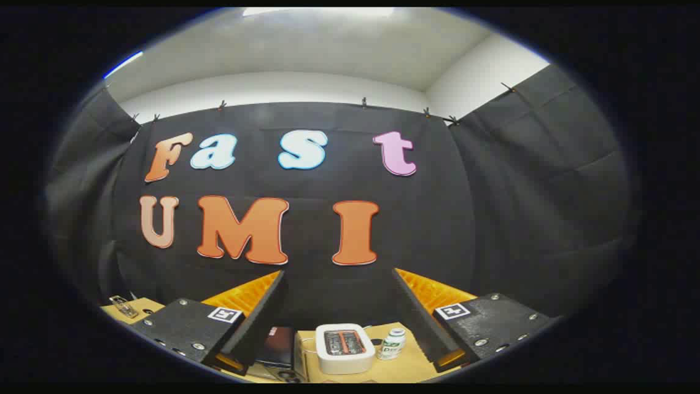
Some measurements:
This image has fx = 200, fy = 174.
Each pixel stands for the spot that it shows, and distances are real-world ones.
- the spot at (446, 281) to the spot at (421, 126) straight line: 99 centimeters
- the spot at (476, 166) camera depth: 99 centimeters
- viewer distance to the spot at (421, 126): 110 centimeters
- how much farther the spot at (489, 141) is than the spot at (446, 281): 13 centimeters
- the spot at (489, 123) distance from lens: 90 centimeters
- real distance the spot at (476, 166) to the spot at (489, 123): 32 centimeters
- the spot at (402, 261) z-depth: 77 centimeters
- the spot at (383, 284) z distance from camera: 72 centimeters
